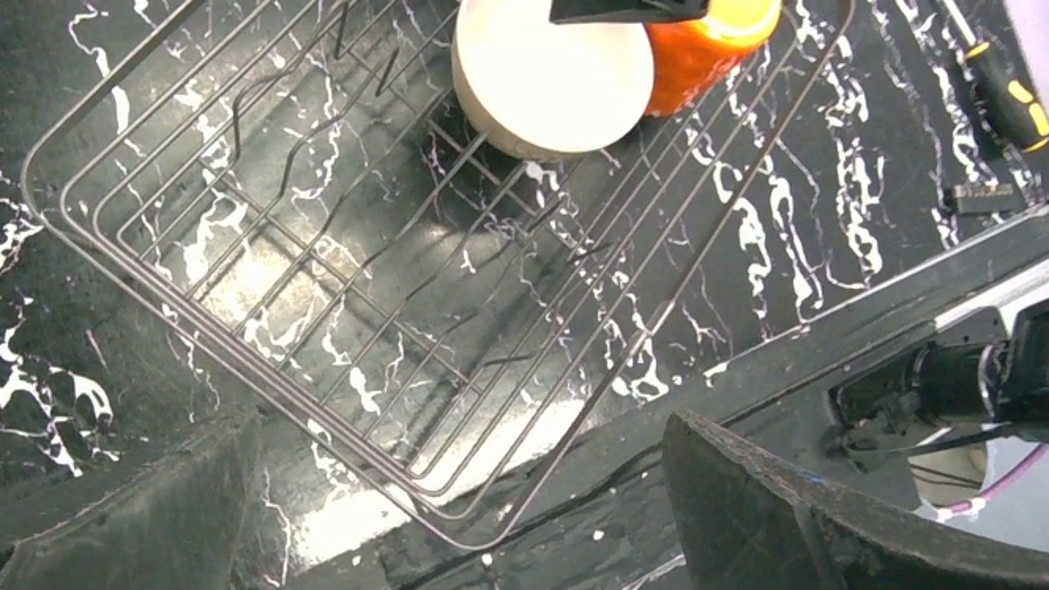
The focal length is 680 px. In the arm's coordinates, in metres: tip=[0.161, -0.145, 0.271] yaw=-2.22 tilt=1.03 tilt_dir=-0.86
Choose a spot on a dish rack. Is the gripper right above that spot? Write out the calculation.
Dish rack: at (287, 257)
Where the gripper would land: (315, 421)
Error right in the picture ≈ -0.018 m
Error up in the picture ≈ 0.095 m
Picture right, in the arm's axes = (cos(yaw), sin(yaw)) = (cos(-2.22), sin(-2.22)) = (-0.605, -0.797)
Picture up, in the arm's axes = (-sin(yaw), cos(yaw)) = (0.797, -0.605)
Move = error right * picture right + error up * picture up = -0.018 * (-0.605, -0.797) + 0.095 * (0.797, -0.605) = (0.087, -0.043) m
New position = tip + move = (0.161, -0.145) + (0.087, -0.043) = (0.248, -0.188) m
Length of the move = sqrt(0.087^2 + (-0.043)^2) = 0.097 m
Lined up (within 0.02 m)? 0.097 >= 0.02, so no
